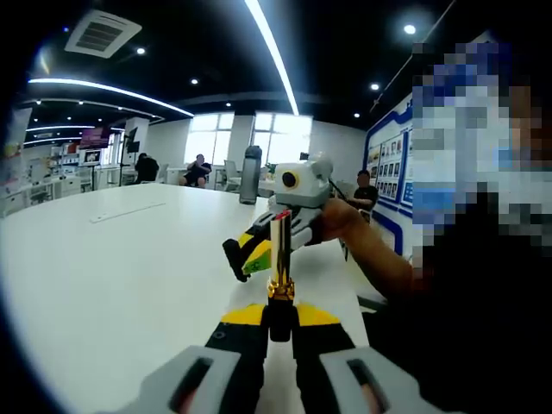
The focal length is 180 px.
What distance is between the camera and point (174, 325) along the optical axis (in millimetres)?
131

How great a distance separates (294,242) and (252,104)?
506.4cm

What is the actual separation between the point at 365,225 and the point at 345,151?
448.6 centimetres

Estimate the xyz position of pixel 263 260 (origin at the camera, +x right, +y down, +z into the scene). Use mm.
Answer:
(-17, 46, 195)

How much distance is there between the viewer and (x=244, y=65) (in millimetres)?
2403

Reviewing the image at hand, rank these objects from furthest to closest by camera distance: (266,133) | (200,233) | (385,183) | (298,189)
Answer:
(266,133) → (385,183) → (200,233) → (298,189)

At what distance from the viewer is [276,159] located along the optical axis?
15.215 feet

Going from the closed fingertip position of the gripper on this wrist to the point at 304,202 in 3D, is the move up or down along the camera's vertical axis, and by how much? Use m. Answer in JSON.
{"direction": "up", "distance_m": 0.073}

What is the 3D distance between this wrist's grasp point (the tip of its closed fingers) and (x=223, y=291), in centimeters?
11.0

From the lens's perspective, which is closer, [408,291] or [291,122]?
[408,291]

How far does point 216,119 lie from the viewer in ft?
15.504

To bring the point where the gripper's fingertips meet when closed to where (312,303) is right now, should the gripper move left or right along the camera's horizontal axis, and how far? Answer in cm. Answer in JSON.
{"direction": "right", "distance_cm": 4.4}

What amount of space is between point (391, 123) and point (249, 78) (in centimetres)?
288.1

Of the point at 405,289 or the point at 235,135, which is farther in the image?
the point at 235,135

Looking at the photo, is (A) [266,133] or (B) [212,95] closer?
(B) [212,95]

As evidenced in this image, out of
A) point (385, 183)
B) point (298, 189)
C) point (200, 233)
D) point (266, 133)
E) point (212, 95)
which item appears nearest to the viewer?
point (298, 189)

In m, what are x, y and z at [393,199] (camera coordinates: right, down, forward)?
(1.634, -0.262, 2.216)

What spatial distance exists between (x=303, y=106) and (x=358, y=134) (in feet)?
5.192

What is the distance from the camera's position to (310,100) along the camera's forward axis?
3.347 metres

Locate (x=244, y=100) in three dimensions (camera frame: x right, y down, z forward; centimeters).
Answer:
(-86.2, -292.6, 378.8)

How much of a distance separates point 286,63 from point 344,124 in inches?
94.94

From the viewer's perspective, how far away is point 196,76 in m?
2.654

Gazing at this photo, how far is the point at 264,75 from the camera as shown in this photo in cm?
277.8

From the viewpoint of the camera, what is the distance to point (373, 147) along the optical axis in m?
3.256

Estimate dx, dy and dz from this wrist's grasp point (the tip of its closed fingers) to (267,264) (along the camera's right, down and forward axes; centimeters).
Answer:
(-1.0, 0.1, 7.3)

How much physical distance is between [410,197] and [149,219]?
2357mm

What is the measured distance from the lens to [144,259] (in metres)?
0.222
